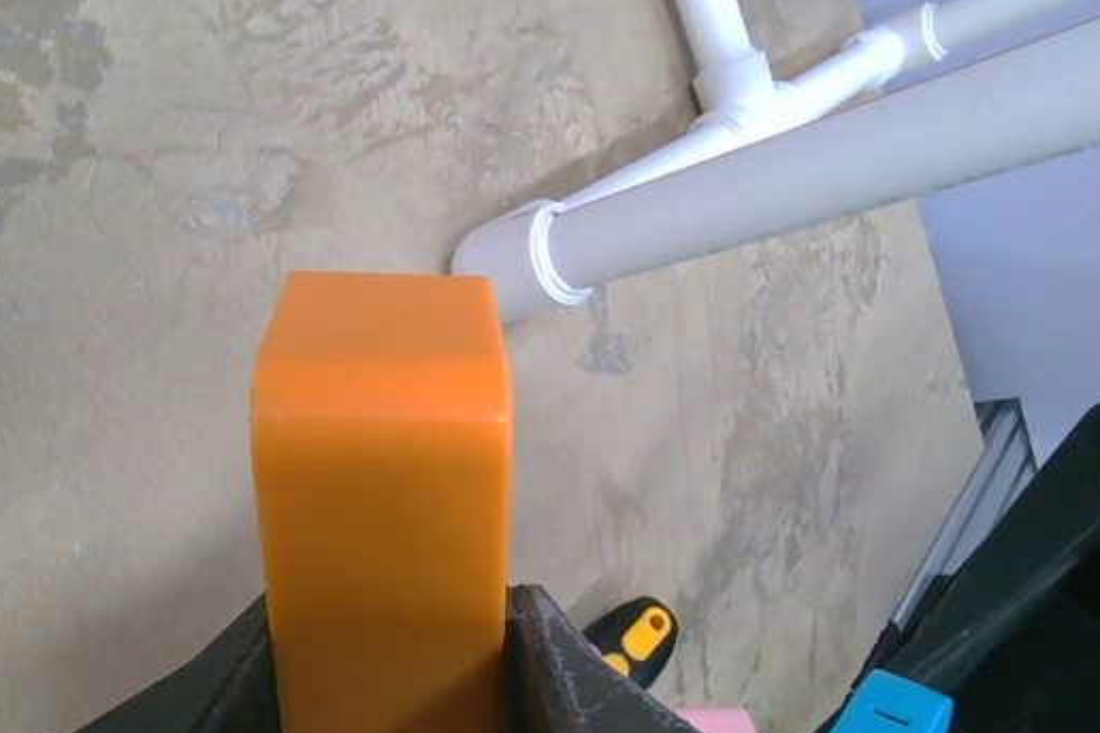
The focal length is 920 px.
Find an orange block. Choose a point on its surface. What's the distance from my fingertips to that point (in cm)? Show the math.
Where the fingertips would meet: at (412, 597), depth: about 14.8 cm
Orange block: at (382, 376), depth: about 10.3 cm
Ahead = object depth - fingertip depth = 10.3 - 14.8 = -4.5 cm
Right of the fingertips: about -0.1 cm
Down from the fingertips: about -3.2 cm
Total distance = sqrt(ahead^2 + right^2 + down^2) = sqrt((-4.5)^2 + (-0.1)^2 + (-3.2)^2) = 5.5 cm
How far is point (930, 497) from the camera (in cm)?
59.0
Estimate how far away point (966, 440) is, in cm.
63.8
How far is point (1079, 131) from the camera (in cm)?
18.2
